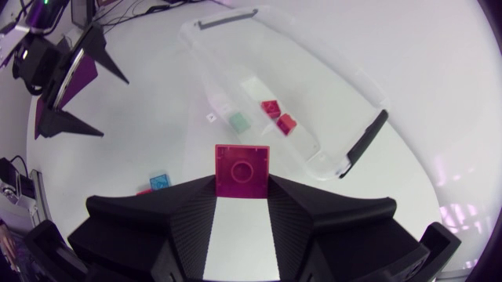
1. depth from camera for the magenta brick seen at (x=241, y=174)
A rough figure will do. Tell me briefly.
101 mm.
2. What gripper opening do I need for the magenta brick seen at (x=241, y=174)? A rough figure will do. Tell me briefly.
30 mm or so.
